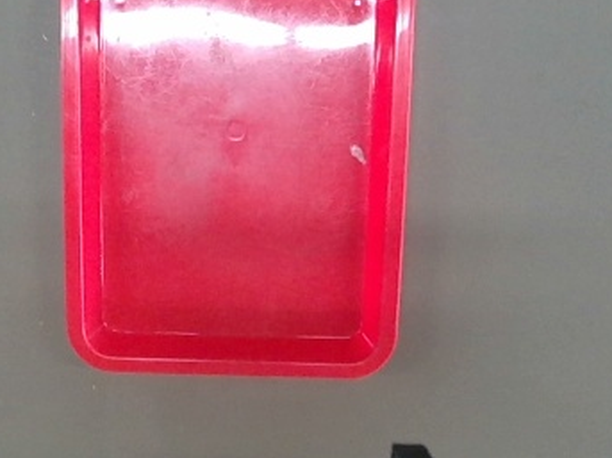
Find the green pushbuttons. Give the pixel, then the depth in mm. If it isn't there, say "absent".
absent
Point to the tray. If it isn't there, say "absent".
(231,161)
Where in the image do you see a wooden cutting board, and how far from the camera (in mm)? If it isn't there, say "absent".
absent
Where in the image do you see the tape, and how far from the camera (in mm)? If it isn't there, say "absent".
absent
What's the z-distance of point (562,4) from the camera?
553 millimetres
